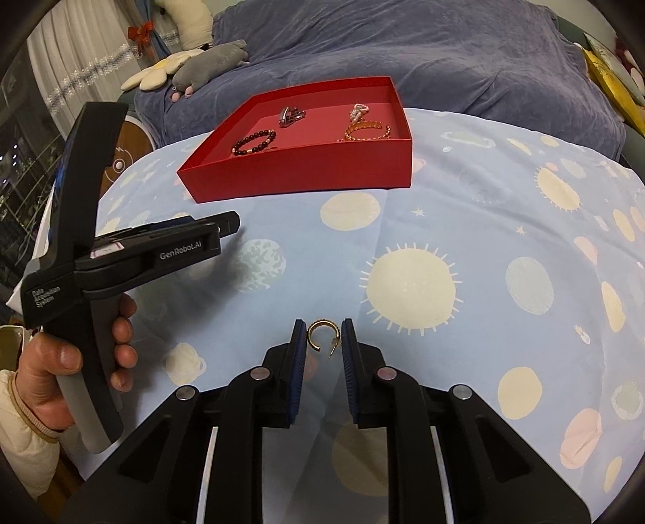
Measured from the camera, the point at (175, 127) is 89.5 centimeters away.
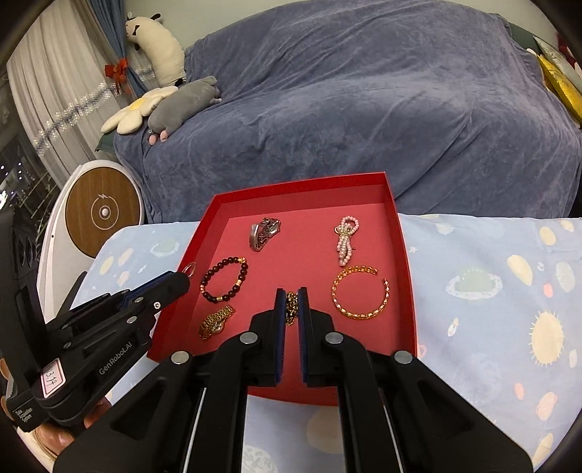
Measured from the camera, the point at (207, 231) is 29.4 centimeters away.
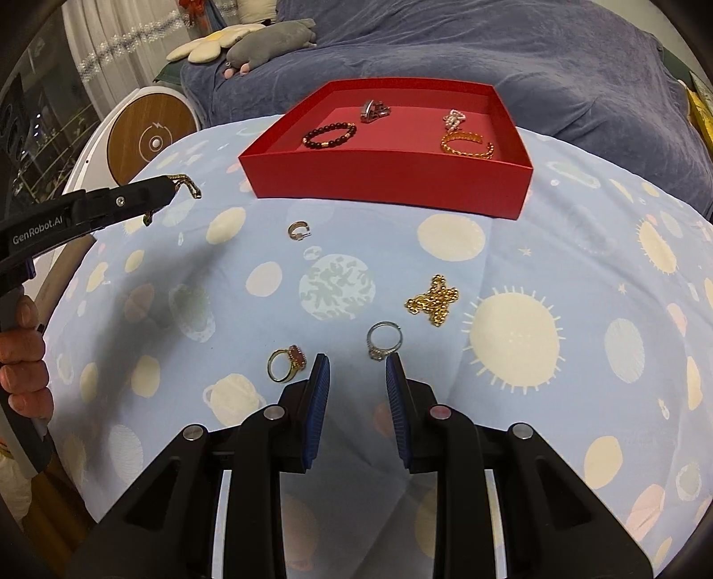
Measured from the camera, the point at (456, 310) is 15.7 centimeters away.
